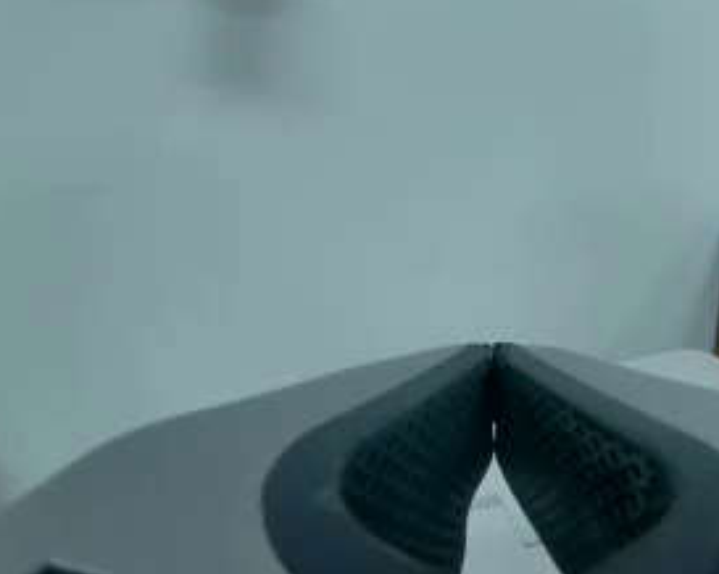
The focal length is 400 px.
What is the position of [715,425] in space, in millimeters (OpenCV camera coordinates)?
(63, 32, 59)

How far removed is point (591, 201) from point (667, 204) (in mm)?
159

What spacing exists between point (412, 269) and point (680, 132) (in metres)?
0.486

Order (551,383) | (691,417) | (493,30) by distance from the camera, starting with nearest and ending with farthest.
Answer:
(691,417) → (551,383) → (493,30)

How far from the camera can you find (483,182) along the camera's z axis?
0.473m

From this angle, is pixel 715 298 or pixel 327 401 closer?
pixel 327 401

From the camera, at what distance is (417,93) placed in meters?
0.435

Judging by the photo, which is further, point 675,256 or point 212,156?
point 675,256

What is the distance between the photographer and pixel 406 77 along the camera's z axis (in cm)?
42.8

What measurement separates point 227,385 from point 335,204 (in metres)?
0.267

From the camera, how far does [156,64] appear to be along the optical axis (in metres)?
0.418

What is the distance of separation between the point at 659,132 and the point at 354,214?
0.481 m

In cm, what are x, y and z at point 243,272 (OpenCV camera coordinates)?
(-13.6, -1.4, 49.6)

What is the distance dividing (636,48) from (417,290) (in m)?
0.486

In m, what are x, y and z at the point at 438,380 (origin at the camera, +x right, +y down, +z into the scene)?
(0.018, 0.023, 0.101)

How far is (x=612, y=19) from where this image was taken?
399 millimetres

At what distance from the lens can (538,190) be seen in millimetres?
480

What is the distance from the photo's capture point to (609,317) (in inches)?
21.77

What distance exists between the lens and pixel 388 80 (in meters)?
0.428

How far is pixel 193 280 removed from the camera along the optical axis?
1.630 ft

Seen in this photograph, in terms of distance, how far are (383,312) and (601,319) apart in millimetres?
337

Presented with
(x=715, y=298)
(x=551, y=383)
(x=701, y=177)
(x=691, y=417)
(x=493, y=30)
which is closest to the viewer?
(x=691, y=417)

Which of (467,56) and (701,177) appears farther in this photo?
(701,177)
